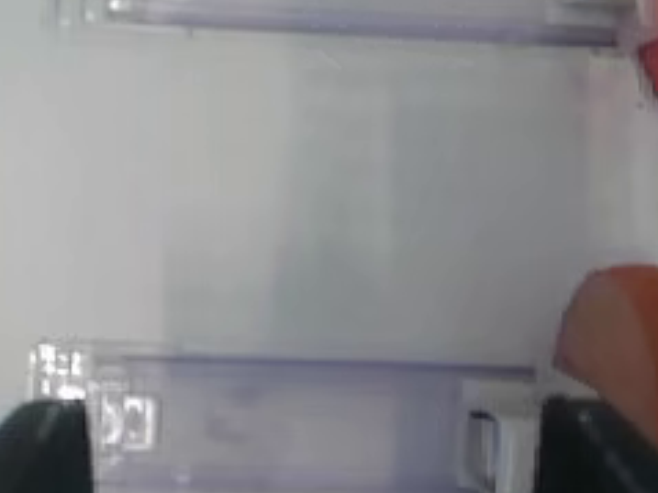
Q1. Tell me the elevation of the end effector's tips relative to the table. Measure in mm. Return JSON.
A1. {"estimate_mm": 219}

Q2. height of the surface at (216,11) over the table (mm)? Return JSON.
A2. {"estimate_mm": 0}

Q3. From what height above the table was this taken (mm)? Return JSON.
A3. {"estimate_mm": 340}

